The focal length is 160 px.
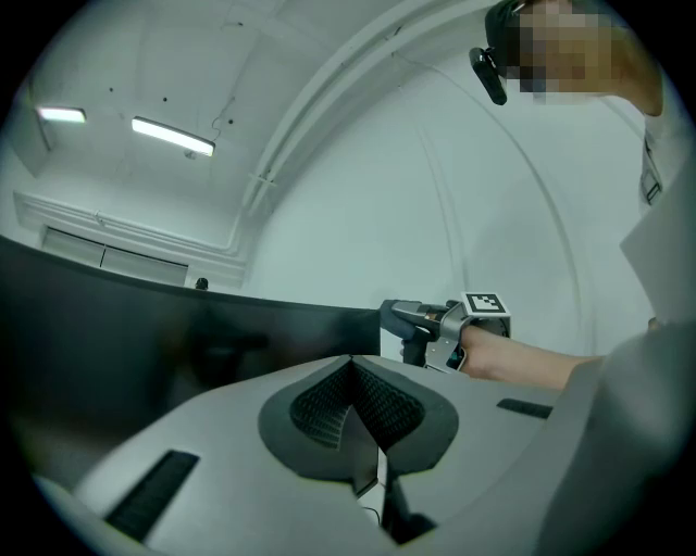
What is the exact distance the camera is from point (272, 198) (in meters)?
2.446

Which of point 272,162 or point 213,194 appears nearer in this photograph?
point 272,162

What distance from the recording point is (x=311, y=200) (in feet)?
4.541

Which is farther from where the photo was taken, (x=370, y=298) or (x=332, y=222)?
(x=332, y=222)

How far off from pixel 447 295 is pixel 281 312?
1.467ft

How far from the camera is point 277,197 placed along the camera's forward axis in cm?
244.7

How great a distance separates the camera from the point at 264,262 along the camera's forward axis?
2.055m

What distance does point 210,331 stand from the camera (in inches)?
4.39

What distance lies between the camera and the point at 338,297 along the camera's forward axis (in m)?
0.807

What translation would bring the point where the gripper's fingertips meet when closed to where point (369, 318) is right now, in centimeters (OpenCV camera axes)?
(2.5, 1.4, 14.9)

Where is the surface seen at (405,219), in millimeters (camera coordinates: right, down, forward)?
(219, -225, 603)

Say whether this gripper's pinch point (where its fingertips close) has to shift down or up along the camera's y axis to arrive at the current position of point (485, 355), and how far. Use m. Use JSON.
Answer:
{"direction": "down", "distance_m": 0.041}

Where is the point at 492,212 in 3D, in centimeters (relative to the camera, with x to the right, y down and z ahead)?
(41.3, -18.8, 36.7)

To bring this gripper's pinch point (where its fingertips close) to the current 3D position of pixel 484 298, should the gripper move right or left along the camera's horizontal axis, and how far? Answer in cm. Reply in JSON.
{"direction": "right", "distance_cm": 20.2}

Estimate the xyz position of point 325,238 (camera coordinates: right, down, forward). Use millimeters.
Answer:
(-149, -252, 1034)

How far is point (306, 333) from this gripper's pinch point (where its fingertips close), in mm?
88

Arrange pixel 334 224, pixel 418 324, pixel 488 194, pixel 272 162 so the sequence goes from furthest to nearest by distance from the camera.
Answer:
pixel 272 162, pixel 334 224, pixel 488 194, pixel 418 324

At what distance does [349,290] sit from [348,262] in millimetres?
146

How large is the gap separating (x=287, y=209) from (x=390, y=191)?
5.213 ft

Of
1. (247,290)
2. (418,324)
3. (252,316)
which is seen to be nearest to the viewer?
(252,316)

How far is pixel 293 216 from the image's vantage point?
163.5 cm

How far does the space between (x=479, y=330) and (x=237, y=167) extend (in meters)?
3.266

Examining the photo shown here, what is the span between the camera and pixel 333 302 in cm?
83.3

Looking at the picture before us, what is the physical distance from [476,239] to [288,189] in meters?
2.412

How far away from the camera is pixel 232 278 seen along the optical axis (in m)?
2.656

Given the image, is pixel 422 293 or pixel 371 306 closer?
pixel 422 293

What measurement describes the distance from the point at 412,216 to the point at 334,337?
21.67 inches
